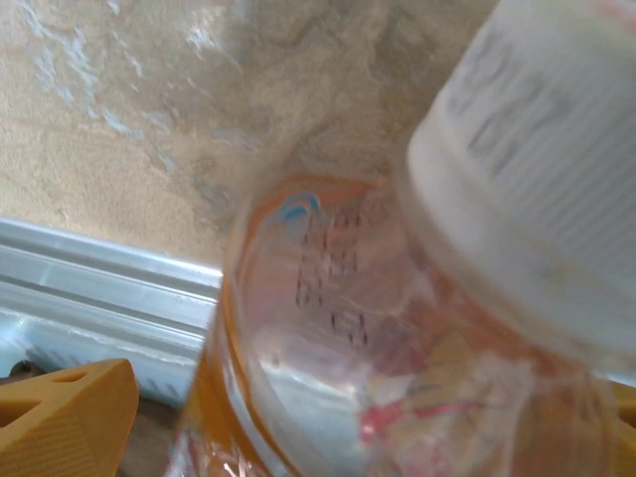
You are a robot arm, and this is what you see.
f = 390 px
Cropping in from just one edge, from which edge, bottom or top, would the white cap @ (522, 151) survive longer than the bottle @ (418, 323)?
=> Bottom
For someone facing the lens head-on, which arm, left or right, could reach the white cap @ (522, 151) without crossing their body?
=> Left
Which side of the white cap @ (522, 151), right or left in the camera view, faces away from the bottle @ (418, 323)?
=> Right
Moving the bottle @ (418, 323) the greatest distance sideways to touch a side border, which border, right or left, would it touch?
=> Left
